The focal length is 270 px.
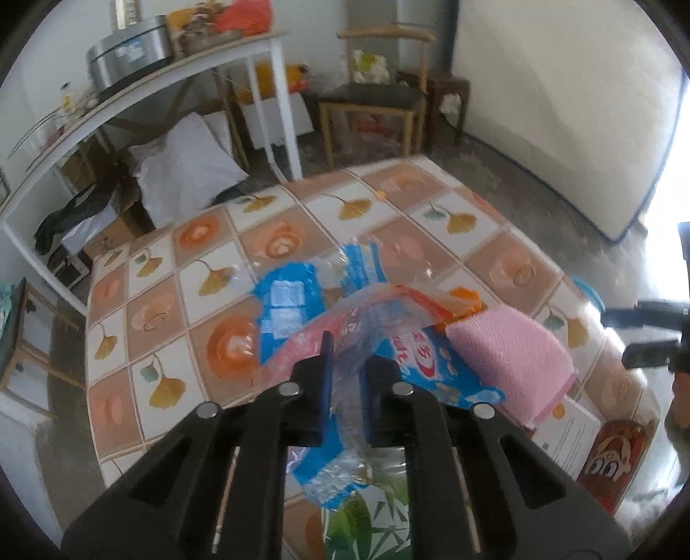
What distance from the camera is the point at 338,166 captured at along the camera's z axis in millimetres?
1290

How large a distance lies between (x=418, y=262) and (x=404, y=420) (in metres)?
0.22

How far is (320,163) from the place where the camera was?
130.4cm

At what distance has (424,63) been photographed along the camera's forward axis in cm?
86.3

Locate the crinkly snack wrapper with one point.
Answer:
[388, 340]

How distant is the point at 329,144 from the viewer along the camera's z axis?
107.5 cm

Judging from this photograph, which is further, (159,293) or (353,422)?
(159,293)

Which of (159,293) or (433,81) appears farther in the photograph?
(433,81)

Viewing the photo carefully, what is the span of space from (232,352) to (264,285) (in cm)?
7.5

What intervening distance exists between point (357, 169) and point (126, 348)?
0.42m

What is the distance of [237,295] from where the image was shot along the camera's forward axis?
10.58 inches

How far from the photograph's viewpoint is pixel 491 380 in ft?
0.50

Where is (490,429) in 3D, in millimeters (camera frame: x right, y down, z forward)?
(40, 43, 57)

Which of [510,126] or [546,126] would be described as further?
[510,126]

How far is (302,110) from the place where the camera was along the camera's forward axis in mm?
1368

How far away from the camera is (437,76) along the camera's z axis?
105.5 cm

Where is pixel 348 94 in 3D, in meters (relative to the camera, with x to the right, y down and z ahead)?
(0.006, -0.767, 0.938)

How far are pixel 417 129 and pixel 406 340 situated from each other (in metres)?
1.27
